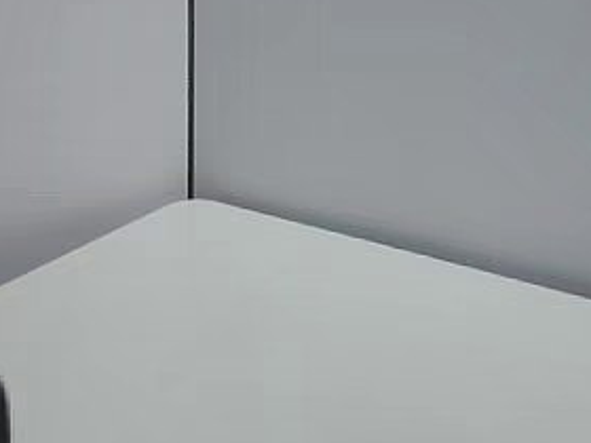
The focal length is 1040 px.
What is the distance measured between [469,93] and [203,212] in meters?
0.227

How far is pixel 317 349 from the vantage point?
60.9 centimetres

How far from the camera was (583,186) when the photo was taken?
67.4 cm

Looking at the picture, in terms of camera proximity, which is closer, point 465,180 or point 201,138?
point 465,180

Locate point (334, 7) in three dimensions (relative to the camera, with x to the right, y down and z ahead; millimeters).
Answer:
(28, -153, 733)

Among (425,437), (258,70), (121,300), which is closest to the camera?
(425,437)

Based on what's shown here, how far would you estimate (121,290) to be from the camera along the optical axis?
0.672 m

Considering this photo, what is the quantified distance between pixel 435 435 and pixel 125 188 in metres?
0.365

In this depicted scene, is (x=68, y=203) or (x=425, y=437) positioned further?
(x=68, y=203)

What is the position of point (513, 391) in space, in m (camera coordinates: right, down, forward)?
(0.119, 0.092, 0.572)

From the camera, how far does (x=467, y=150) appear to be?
0.712 m

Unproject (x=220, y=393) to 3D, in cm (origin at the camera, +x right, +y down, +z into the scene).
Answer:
(-4.0, 9.1, 56.6)

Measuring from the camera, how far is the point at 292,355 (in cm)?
60.3

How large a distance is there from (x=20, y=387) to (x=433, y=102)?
330mm

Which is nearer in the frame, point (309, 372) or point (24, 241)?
point (309, 372)

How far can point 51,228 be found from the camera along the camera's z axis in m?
0.757

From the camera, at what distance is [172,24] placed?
79.9cm

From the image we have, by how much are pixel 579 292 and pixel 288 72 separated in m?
0.263

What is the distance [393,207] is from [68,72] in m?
0.251

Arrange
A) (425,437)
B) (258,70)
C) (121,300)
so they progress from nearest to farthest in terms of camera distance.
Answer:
(425,437) → (121,300) → (258,70)

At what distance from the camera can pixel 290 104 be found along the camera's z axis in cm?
77.9

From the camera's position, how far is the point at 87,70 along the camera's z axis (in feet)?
2.436

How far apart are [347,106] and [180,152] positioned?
6.38 inches
